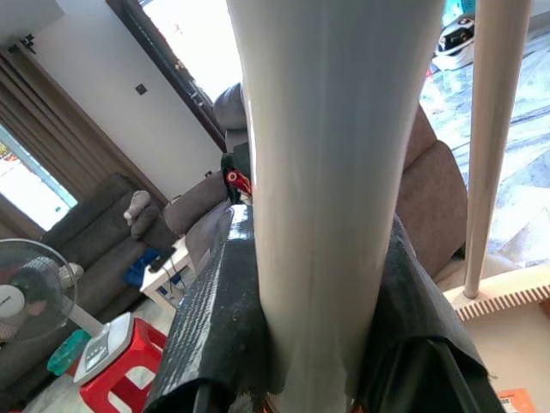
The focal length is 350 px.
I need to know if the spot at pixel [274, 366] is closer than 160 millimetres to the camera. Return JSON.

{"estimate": true}

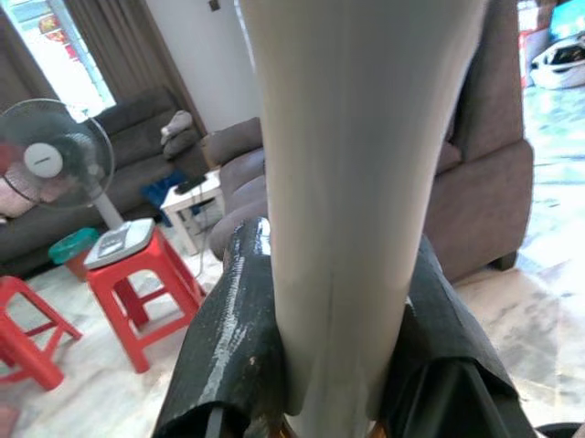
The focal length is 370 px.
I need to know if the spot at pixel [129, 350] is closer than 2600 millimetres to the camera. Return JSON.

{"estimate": true}

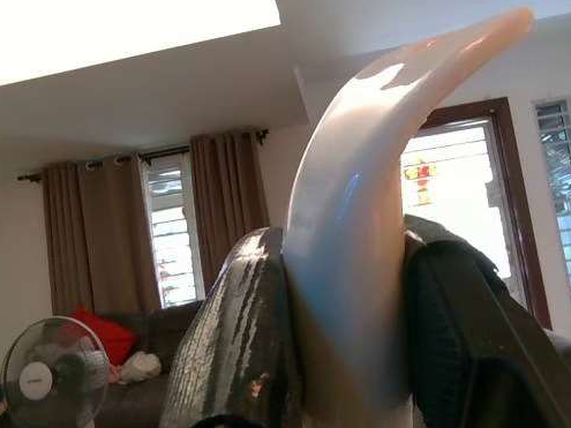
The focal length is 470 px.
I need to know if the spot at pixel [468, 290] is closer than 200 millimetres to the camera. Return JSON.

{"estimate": true}

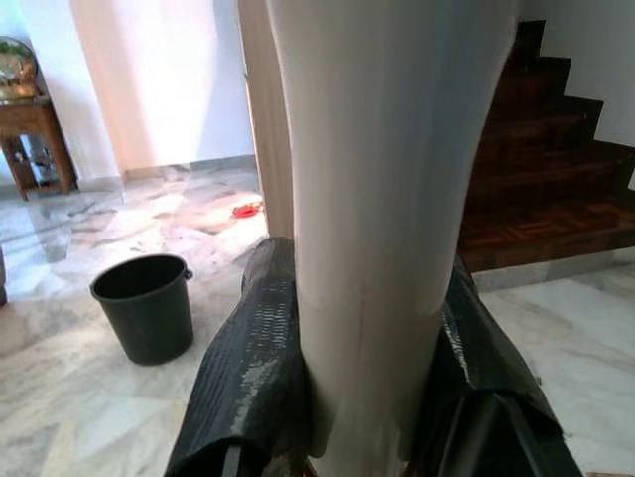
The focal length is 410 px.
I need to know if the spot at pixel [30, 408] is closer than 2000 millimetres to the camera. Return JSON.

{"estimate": true}

